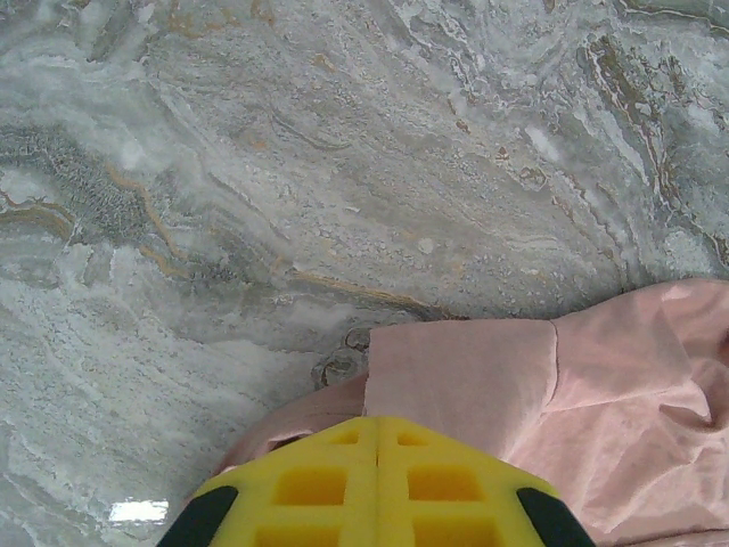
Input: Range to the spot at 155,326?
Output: About 0.243 metres
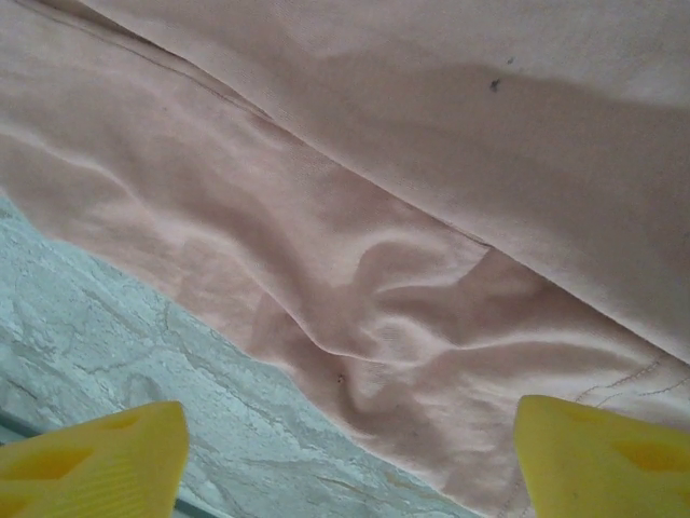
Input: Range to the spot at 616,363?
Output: About 0.130 metres
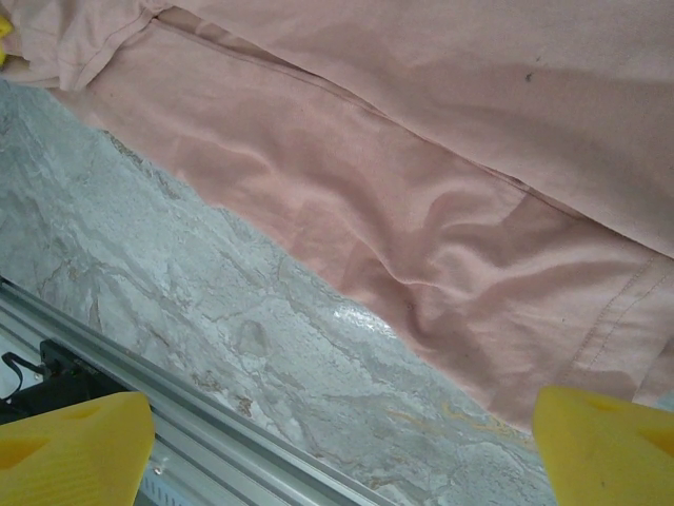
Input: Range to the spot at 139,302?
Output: About 0.384 metres
